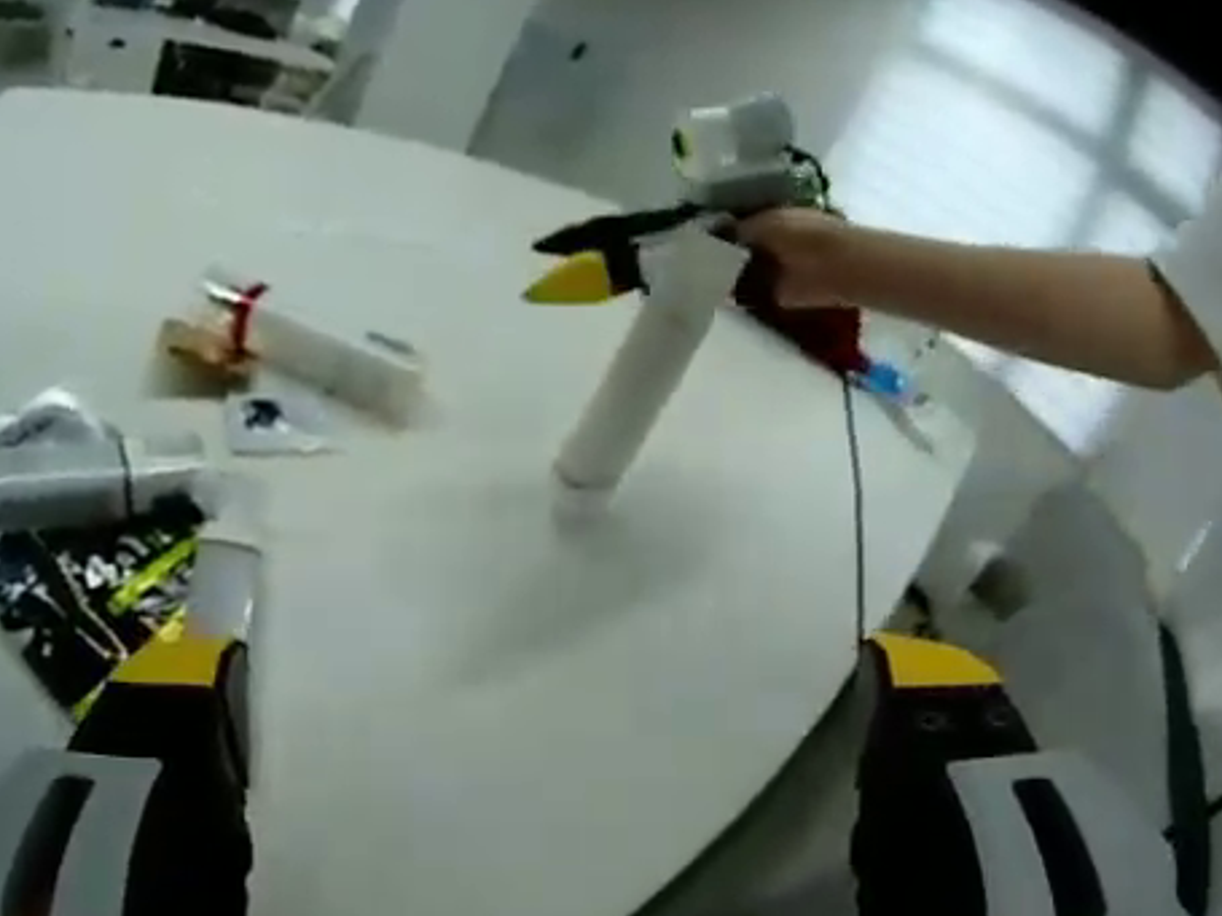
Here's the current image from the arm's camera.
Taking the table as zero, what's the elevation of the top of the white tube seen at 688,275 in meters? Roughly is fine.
The top of the white tube seen at 688,275 is 0.18 m above the table.
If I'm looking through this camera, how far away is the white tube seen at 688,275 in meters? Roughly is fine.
The white tube seen at 688,275 has a depth from the camera of 0.27 m.
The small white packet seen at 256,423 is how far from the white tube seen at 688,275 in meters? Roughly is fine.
The 3D distance between the white tube seen at 688,275 and the small white packet seen at 256,423 comes to 0.25 m.
